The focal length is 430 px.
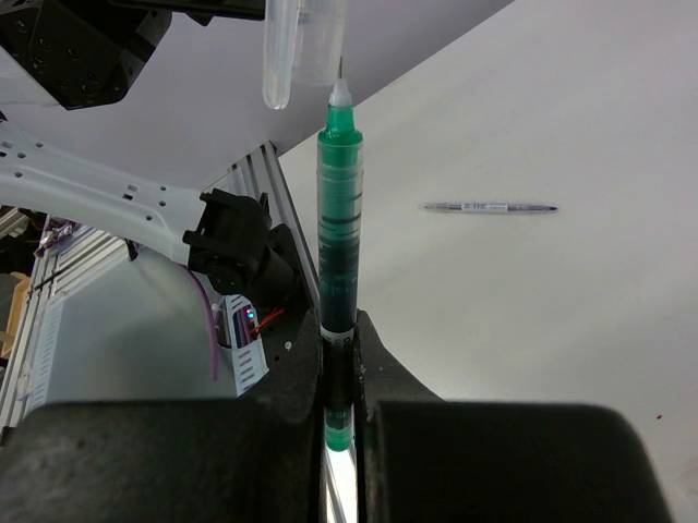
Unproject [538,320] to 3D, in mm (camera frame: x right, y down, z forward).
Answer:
(165, 51, 367)

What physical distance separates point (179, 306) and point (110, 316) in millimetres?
156

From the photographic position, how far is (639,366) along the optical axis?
0.315 metres

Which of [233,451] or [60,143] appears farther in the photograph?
[60,143]

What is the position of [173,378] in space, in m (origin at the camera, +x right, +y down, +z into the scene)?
(-0.221, 0.148, 0.541)

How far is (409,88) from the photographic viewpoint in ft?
2.024

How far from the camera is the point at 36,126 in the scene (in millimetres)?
608

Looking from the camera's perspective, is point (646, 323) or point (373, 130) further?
point (373, 130)

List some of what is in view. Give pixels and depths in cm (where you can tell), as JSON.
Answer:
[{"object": "pen", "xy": [338, 219], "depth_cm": 9.4}, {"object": "clear cap", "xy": [319, 45]}]

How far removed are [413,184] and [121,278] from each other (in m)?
0.523

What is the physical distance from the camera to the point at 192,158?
71.1 centimetres

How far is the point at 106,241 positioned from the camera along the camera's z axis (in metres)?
0.813

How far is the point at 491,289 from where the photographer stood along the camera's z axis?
1.318 ft

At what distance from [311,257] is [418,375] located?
20.9cm

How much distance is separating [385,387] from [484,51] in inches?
24.28

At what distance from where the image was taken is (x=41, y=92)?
242 mm

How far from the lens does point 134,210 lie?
15.19 inches

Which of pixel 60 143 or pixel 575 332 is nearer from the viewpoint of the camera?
pixel 575 332
